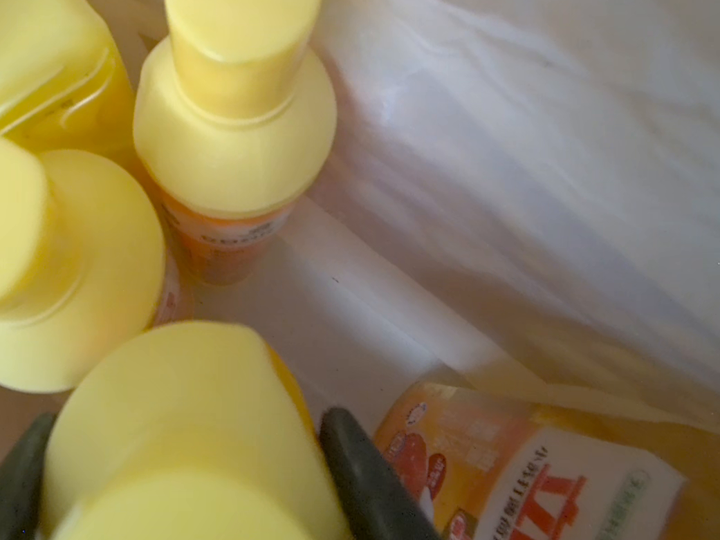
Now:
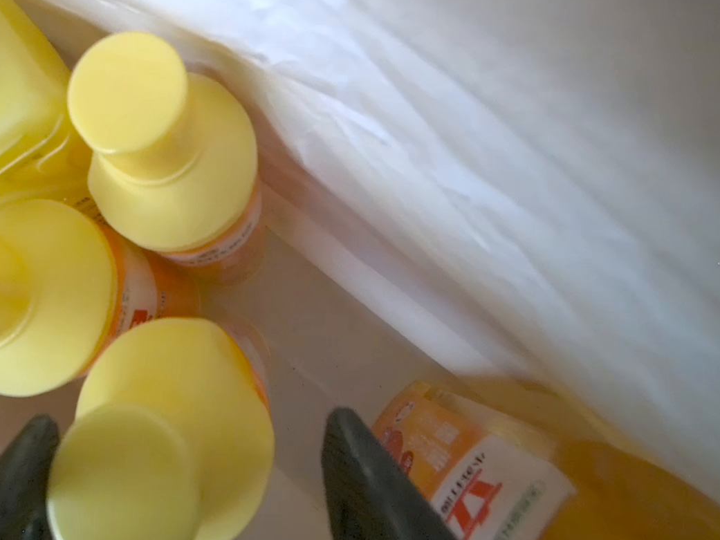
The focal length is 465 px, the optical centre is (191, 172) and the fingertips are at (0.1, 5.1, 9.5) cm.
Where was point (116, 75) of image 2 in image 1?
out of view
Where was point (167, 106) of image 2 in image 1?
[297, 9]
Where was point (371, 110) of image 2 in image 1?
[549, 18]
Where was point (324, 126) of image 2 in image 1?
[446, 59]
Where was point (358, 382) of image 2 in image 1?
[358, 383]
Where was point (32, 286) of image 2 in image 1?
[82, 244]
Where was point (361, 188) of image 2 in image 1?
[482, 134]
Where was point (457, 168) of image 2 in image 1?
[691, 69]
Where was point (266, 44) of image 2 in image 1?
out of view
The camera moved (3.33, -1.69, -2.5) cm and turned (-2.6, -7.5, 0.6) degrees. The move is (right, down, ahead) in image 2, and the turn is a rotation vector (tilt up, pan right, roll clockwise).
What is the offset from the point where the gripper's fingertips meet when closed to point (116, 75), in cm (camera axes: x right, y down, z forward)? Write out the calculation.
Same point in image 1: out of view, so can't triangulate
Estimated depth ≈ 10.3 cm
Right of the camera ≈ -1.7 cm
Down from the camera ≈ -2.0 cm
From the fingertips = (right, down, depth) - fingertips = (-1.7, -2.0, 10.3) - (0.1, 5.1, 9.5) = (-1.8, -7.1, 0.8) cm
Between the fingers? no
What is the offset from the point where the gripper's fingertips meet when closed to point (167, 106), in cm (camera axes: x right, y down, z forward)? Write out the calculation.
Same point in image 1: (297, 9)
Lens distortion: small
Corrected for the turn = (297, 9) rotated by (2.6, 7.5, -0.6) degrees = (364, -24)
Parallax in x = 364 - 167 = 197 px
Pixels from centre = 364 - 191 = 173 px
Depth = (focal length * move right - pixels from centre * move ahead) / parallax = (465 * 3.33 - 173 * (-2.5)) / 197 = (1548.45 - (-432.5)) / 197 = 1980.95 / 197 = 10.1 cm
Right of the camera = (x - centre x) * depth / focal length = (167 - 191) * 10.1 / 465 = -0.5 cm
Down from the camera = (y - centre y) * depth / focal length = (106 - 172) * 10.1 / 465 = -1.4 cm
From the fingertips = (right, down, depth) - fingertips = (-0.5, -1.4, 10.1) - (0.1, 5.1, 9.5) = (-0.6, -6.5, 0.6) cm
Between the fingers? no
